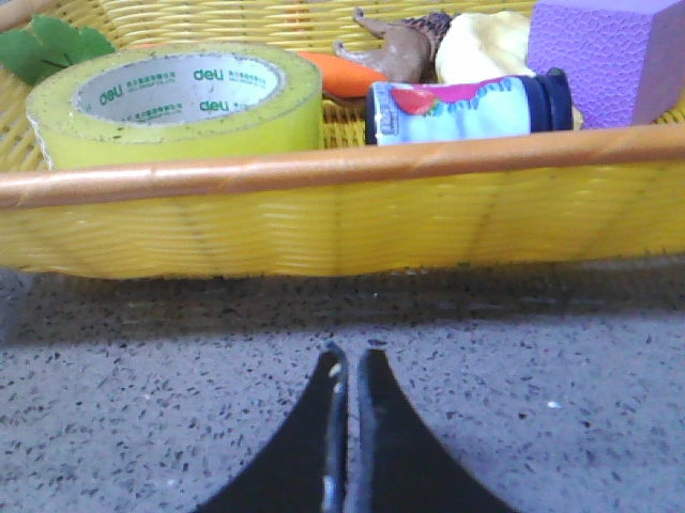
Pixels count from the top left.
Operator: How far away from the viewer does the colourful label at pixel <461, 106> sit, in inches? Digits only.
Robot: 8.1
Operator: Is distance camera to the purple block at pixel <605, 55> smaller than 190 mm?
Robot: no
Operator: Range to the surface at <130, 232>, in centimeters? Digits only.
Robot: 15.2
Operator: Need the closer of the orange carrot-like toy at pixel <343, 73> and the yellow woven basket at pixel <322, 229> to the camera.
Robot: yellow woven basket
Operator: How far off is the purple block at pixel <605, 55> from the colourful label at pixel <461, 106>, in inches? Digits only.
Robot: 3.7
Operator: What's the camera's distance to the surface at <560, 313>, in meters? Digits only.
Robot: 0.183
